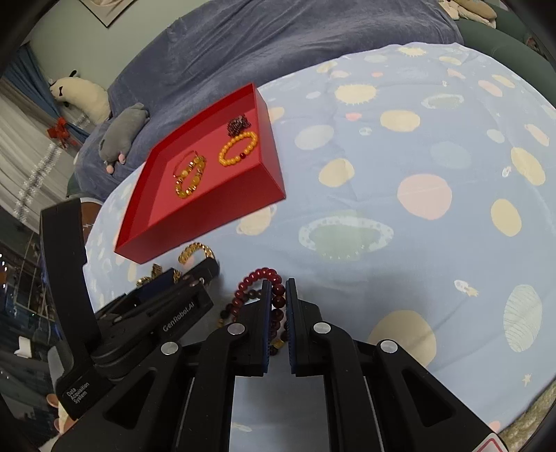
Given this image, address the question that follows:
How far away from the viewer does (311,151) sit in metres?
0.219

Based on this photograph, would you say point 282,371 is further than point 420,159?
No

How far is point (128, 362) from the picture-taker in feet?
0.234

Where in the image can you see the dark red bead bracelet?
[257, 282]

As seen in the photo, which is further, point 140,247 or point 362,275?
point 140,247

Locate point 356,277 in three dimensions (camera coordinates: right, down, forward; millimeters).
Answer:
(54, 30, 142)

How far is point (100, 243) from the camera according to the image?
0.422m

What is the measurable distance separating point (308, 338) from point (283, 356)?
0.079 m

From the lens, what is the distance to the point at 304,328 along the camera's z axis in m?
0.080

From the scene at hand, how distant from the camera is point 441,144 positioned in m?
0.152

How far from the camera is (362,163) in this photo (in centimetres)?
18.3

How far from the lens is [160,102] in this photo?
1048mm

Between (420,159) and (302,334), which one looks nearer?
(302,334)

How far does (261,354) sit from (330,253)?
105 mm

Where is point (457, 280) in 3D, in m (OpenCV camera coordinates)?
(0.120, 0.031, 0.105)

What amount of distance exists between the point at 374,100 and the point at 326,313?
0.843 ft

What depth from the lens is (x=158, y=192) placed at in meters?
0.344

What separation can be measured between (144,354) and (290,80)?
46.2 cm
